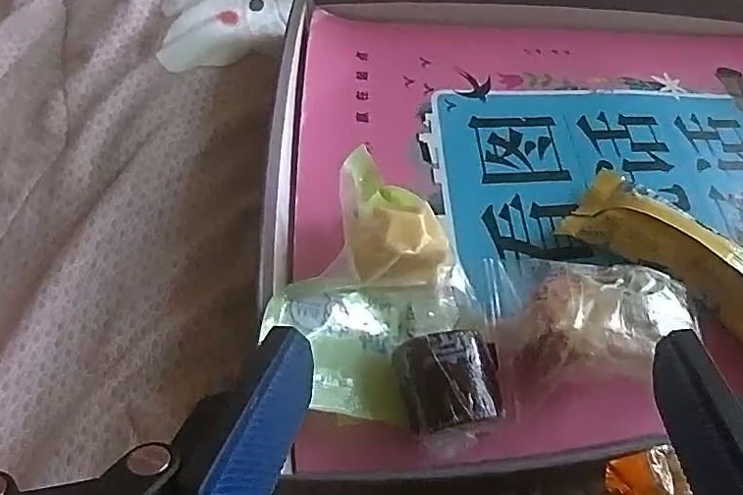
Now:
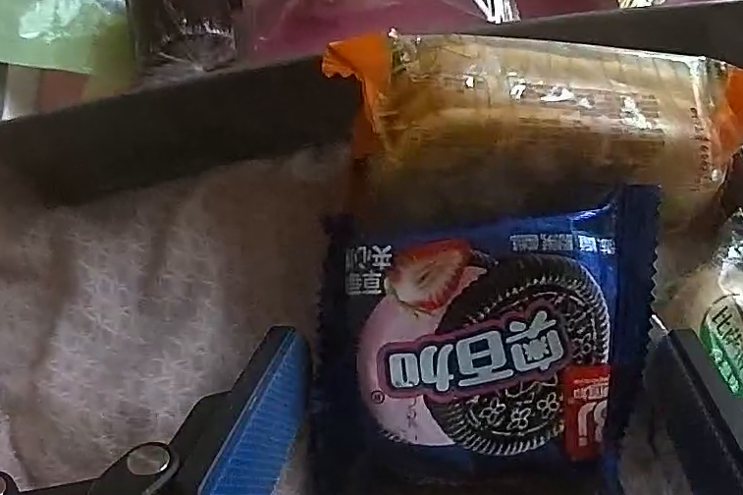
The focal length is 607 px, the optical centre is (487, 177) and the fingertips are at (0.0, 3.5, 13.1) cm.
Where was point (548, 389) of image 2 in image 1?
out of view
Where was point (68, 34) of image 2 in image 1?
[347, 380]
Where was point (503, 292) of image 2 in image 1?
out of view
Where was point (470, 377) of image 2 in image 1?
out of view
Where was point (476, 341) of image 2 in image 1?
out of view
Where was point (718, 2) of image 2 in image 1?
out of view
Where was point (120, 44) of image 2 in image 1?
[390, 391]
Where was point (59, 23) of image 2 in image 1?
[337, 368]
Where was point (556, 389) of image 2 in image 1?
out of view
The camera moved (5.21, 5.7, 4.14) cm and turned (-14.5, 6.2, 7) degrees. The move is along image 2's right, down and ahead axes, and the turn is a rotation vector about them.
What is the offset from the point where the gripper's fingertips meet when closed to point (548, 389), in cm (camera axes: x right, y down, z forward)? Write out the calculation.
Same point in image 1: out of view, so can't triangulate
Depth ~ 11.2 cm
Right of the camera ~ 1.2 cm
Down from the camera ~ 4.1 cm
From the fingertips = (right, down, depth) - fingertips = (1.2, 4.1, 11.2) - (0.0, 3.5, 13.1) = (1.2, 0.6, -1.9) cm
If I closed now, would that point be between the fingertips? yes
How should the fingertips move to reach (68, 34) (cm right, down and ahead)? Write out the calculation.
Same point in image 1: (347, 380)
Lens distortion: too large to triangulate
Depth ~ 12.2 cm
Right of the camera ~ -10.5 cm
Down from the camera ~ -3.6 cm
From the fingertips = (right, down, depth) - fingertips = (-10.5, -3.6, 12.2) - (0.0, 3.5, 13.1) = (-10.5, -7.1, -0.9) cm
If I closed now, would that point be between the fingertips? no
